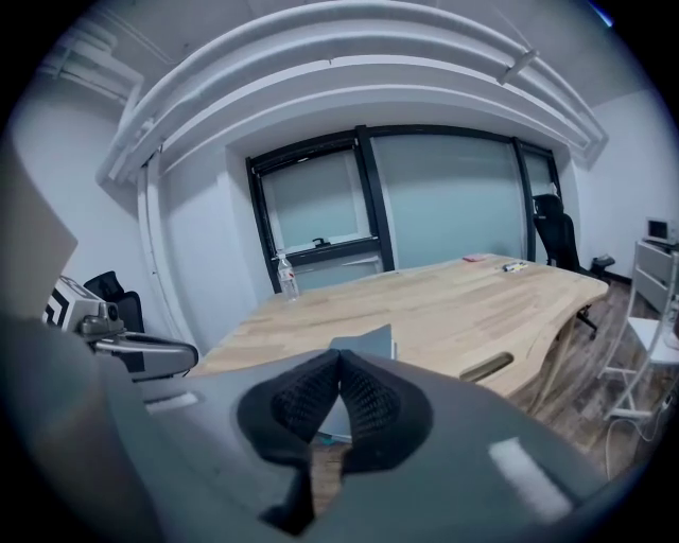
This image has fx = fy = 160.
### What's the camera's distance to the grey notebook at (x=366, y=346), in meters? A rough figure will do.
0.30 meters

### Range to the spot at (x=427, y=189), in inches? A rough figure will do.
44 inches

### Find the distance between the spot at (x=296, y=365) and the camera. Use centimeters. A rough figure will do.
8 centimeters

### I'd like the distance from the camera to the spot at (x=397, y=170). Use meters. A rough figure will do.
1.11 meters

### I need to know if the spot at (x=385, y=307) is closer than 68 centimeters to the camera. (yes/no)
yes

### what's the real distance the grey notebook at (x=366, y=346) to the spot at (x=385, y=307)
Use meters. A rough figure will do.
0.23 meters

